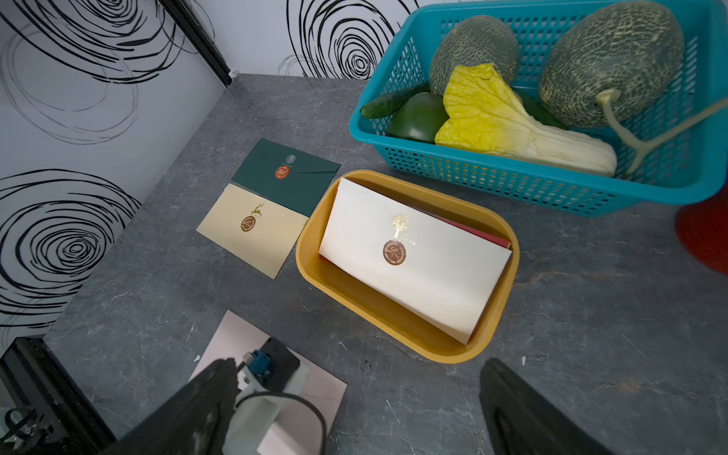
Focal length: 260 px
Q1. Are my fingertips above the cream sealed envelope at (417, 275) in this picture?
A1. No

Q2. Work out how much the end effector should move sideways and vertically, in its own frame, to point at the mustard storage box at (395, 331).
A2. Right by 3.7 cm, down by 11.9 cm

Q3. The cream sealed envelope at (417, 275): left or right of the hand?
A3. Right

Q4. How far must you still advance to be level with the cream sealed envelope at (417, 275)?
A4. Around 18.2 cm

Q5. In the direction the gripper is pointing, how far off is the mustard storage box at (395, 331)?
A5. Around 12.7 cm

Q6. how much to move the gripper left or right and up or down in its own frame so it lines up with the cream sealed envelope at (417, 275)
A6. Right by 6.9 cm, down by 9.4 cm

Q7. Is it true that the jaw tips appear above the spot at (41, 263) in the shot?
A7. No

